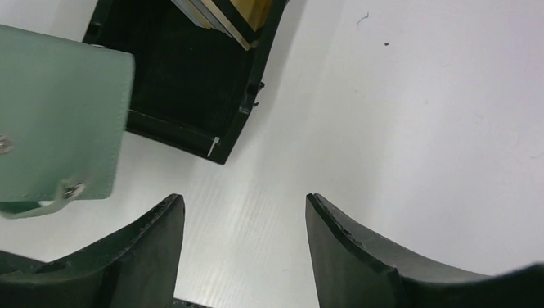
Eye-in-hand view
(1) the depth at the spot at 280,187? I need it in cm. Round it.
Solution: 33 centimeters.
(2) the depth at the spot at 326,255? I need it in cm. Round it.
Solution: 11 centimeters.
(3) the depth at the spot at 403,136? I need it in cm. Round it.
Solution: 36 centimeters.
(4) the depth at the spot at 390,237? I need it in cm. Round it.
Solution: 36 centimeters.
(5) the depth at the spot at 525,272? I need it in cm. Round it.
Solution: 4 centimeters.
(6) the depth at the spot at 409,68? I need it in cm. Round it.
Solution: 37 centimeters.
